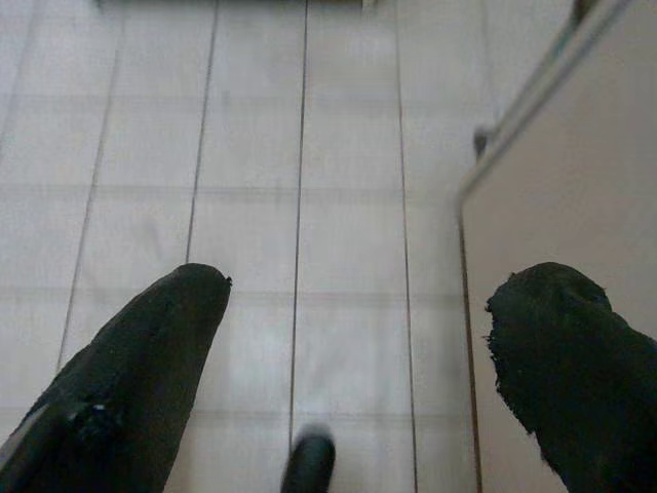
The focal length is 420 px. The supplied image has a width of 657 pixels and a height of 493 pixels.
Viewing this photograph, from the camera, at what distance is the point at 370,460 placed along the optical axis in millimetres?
650

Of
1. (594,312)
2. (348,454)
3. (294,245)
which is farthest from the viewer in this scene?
(294,245)

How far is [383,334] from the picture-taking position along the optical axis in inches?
27.79

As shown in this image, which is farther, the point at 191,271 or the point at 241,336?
the point at 241,336

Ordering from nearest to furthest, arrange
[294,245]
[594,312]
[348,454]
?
[594,312] → [348,454] → [294,245]

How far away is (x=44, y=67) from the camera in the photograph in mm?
864

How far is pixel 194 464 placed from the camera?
25.34 inches

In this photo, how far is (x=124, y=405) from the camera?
6.1 centimetres

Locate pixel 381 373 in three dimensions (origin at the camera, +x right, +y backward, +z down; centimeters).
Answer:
(8.4, -68.8, 21.6)

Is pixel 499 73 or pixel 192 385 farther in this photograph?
pixel 499 73

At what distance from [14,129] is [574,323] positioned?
3.390ft

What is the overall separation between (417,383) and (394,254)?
0.721ft

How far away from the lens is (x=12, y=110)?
2.745ft

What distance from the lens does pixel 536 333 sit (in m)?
0.08

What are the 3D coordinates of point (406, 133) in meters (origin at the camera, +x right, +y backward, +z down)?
(0.146, -0.806, -0.211)

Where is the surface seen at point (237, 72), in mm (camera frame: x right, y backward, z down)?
(-189, -849, -346)

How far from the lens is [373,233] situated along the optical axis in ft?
2.47

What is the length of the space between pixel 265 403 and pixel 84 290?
37.3 cm

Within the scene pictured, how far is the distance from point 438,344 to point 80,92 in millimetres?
851

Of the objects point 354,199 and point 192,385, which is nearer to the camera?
point 192,385

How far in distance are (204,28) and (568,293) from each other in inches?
38.42

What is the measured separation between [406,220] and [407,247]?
1.97 inches

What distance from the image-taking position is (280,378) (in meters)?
0.69
